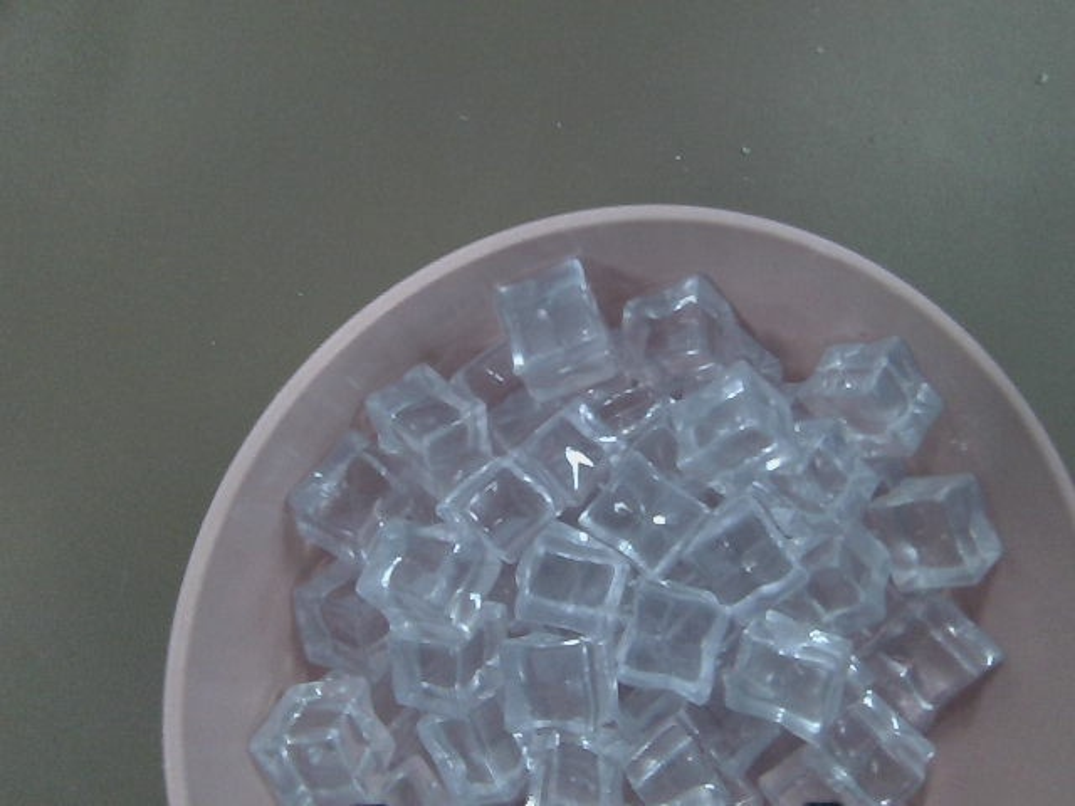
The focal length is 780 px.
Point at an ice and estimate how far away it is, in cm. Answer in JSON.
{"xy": [934, 528], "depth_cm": 19.7}
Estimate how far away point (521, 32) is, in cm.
26.9
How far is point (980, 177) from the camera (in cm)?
29.1
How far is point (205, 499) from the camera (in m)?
0.240
